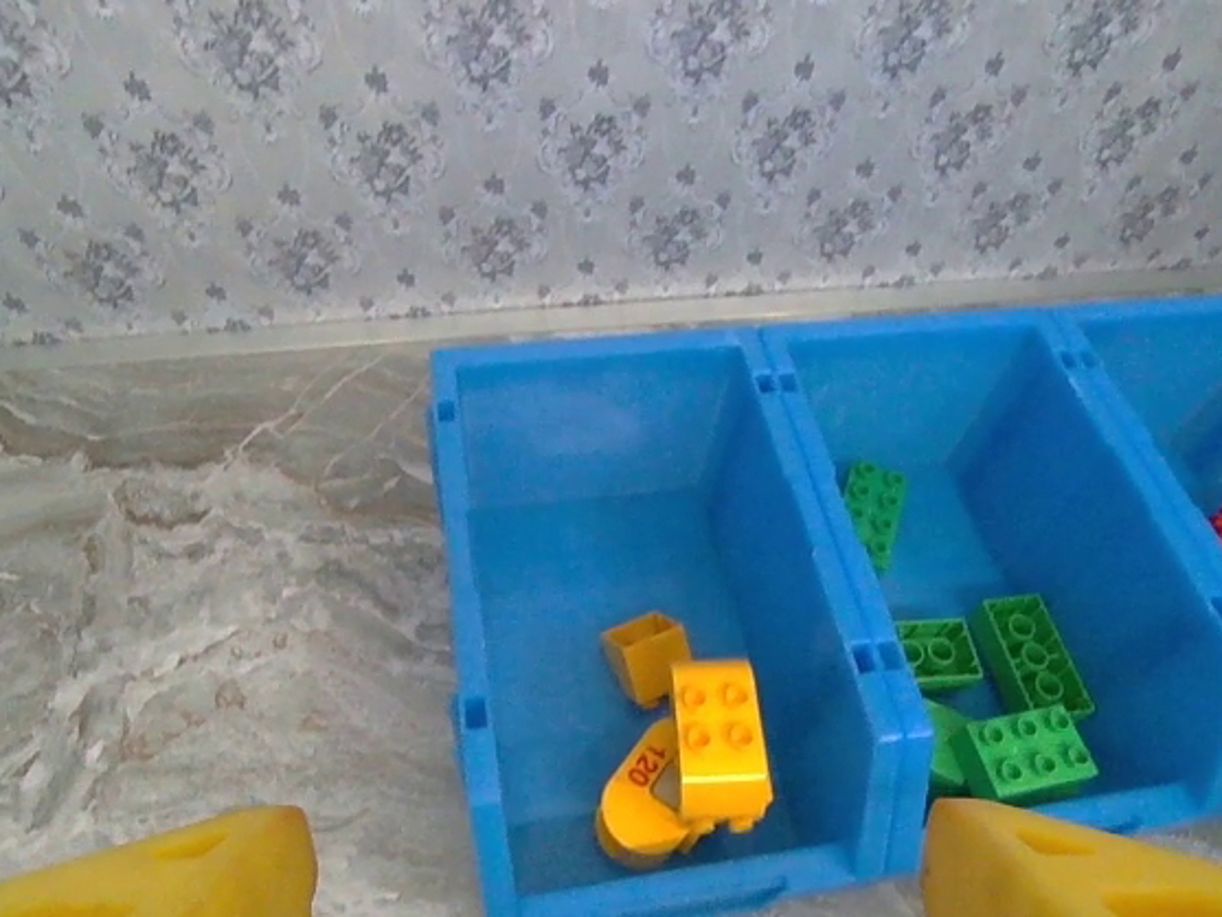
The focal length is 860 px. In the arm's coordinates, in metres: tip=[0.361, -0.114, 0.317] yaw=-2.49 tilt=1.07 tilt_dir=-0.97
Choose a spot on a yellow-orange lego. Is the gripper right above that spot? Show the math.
Yellow-orange lego: pixel (727, 784)
Going straight down, the gripper lands: below the picture
Gap right in the picture ≈ 0.060 m
Gap up in the picture ≈ 0.081 m
Picture right, in the arm's axes = (cos(yaw), sin(yaw)) = (cos(-2.49), sin(-2.49)) = (-0.795, -0.606)
Picture up, in the arm's axes = (-sin(yaw), cos(yaw)) = (0.606, -0.795)
Move = gap right × picture right + gap up × picture up = 0.060 × (-0.795, -0.606) + 0.081 × (0.606, -0.795) = (0.001, -0.101) m
Target = tip + move = (0.361, -0.114) + (0.001, -0.101) = (0.362, -0.215) m
Length of the move = √(0.001² + (-0.101)²) = 0.101 m
Lined up (within 0.02 m)? 0.101 ≥ 0.02, so no
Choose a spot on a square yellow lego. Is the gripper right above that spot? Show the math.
Square yellow lego: pixel (643, 646)
Going straight down, the gripper lands: below the picture
Gap right in the picture ≈ 0.037 m
Gap up in the picture ≈ 0.162 m
Picture right, in the arm's axes = (cos(yaw), sin(yaw)) = (cos(-2.49), sin(-2.49)) = (-0.795, -0.606)
Picture up, in the arm's axes = (-sin(yaw), cos(yaw)) = (0.606, -0.795)
Move = gap right × picture right + gap up × picture up = 0.037 × (-0.795, -0.606) + 0.162 × (0.606, -0.795) = (0.069, -0.151) m
Target = tip + move = (0.361, -0.114) + (0.069, -0.151) = (0.430, -0.265) m
Length of the move = √(0.069² + (-0.151)²) = 0.166 m
Lined up (within 0.02 m)? 0.166 ≥ 0.02, so no
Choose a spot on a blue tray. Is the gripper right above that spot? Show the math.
Blue tray: pixel (624, 477)
Going straight down, the gripper lands: below the picture
Gap right in the picture ≈ 0.029 m
Gap up in the picture ≈ 0.267 m
Picture right, in the arm's axes = (cos(yaw), sin(yaw)) = (cos(-2.49), sin(-2.49)) = (-0.795, -0.606)
Picture up, in the arm's axes = (-sin(yaw), cos(yaw)) = (0.606, -0.795)
Move = gap right × picture right + gap up × picture up = 0.029 × (-0.795, -0.606) + 0.267 × (0.606, -0.795) = (0.139, -0.230) m
Target = tip + move = (0.361, -0.114) + (0.139, -0.230) = (0.500, -0.344) m
Length of the move = √(0.139² + (-0.230)²) = 0.269 m
Lined up (within 0.02 m)? 0.269 ≥ 0.02, so no
